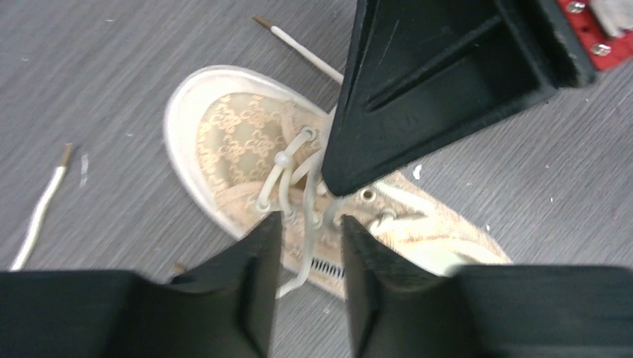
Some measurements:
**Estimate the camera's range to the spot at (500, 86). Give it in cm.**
9.3 cm.

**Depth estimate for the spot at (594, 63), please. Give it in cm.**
6.6 cm.

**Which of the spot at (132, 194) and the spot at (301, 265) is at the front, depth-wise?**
The spot at (301, 265).

